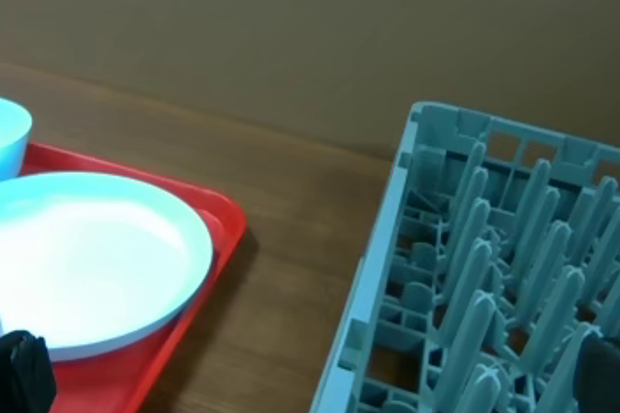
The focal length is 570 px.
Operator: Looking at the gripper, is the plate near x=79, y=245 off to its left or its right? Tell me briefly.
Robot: Left for the plate near x=79, y=245.
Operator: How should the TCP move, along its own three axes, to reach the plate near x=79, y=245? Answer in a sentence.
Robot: Shift 6.5 inches to the left, 6.0 inches down and 10.4 inches forward.
